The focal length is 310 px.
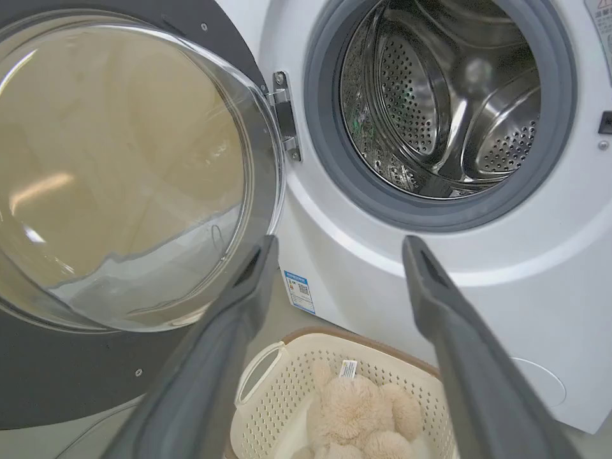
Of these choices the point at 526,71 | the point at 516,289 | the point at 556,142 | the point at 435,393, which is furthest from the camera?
the point at 526,71

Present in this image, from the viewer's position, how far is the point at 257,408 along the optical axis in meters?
0.490

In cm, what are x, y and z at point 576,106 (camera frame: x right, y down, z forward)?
(26.0, -11.9, 27.2)

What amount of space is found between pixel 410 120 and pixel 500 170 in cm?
24.1

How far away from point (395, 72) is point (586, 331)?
0.640 meters

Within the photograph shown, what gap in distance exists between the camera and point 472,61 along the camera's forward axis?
615mm

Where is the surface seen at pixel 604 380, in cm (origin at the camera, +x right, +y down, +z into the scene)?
(38.9, 19.8, 36.3)

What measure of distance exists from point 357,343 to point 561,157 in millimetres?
383

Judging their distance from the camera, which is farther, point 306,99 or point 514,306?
point 306,99

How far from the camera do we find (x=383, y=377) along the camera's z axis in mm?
511

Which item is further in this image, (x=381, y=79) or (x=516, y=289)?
(x=381, y=79)

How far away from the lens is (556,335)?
0.376m

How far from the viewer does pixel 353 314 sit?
634 millimetres

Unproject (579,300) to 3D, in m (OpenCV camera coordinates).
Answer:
(0.322, 0.084, 0.336)

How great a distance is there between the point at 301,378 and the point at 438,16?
2.504 ft

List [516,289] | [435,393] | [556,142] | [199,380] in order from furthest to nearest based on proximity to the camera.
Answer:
[435,393] → [516,289] → [556,142] → [199,380]

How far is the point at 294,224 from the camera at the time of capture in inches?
23.89

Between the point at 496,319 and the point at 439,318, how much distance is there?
0.431 meters

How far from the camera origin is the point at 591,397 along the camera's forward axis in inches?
15.21

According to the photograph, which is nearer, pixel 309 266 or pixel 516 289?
pixel 516 289

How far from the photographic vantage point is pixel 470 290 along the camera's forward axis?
1.392 ft

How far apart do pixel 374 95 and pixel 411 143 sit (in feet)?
0.496

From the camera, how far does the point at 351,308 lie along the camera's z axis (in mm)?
625
